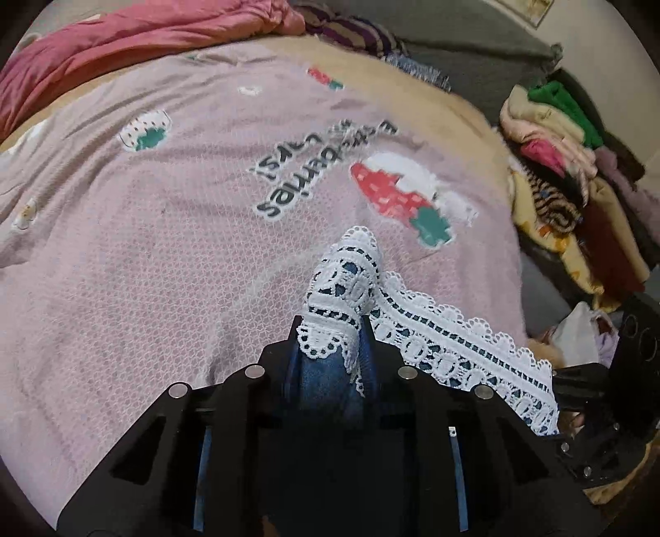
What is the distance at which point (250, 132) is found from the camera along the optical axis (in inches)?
8.28

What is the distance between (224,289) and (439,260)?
0.157 m

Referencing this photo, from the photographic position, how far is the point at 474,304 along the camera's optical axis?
0.580ft

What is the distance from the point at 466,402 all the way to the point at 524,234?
31.73 inches

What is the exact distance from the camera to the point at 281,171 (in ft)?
0.640

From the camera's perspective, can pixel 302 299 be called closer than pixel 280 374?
No

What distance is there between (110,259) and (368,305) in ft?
0.522

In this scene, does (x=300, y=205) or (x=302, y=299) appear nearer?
(x=302, y=299)

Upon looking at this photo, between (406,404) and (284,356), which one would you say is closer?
(406,404)

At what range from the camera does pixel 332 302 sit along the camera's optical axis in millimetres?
101

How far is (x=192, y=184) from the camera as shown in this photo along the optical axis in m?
0.163

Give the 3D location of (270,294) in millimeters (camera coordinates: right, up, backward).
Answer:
(-33, -18, -142)

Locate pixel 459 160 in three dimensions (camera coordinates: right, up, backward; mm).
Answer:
(208, 164, -342)

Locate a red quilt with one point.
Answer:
(123, 41)

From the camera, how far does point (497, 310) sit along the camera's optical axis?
0.613ft

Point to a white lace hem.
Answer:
(453, 343)

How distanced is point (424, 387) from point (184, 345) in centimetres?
11.4

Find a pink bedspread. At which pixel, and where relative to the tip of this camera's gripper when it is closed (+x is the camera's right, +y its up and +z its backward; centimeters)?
(164, 247), offset (-10.3, 4.5, -0.5)

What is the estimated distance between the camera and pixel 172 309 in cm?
12.1

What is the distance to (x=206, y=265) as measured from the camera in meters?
0.139
